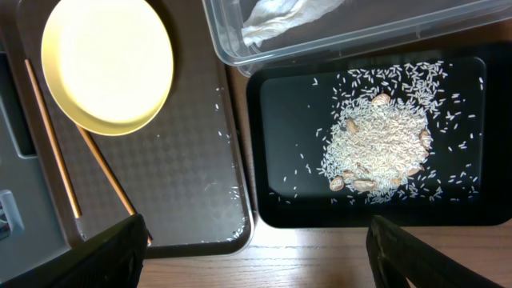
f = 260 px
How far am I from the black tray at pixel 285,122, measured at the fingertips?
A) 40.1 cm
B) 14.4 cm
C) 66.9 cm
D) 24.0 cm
D
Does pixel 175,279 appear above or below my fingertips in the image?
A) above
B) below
B
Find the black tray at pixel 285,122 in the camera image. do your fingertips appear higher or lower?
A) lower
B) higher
A
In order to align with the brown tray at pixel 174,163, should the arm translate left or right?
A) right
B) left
B
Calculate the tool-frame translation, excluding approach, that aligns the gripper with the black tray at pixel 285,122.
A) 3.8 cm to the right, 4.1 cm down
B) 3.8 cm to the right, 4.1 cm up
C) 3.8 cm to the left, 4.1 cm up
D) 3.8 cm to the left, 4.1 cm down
A
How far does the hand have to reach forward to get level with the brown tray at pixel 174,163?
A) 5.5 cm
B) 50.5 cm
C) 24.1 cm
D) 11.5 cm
C
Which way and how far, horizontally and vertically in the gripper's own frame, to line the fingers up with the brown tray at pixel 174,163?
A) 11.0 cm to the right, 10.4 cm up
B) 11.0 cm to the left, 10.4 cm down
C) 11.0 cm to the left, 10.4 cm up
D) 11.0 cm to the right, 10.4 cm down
B
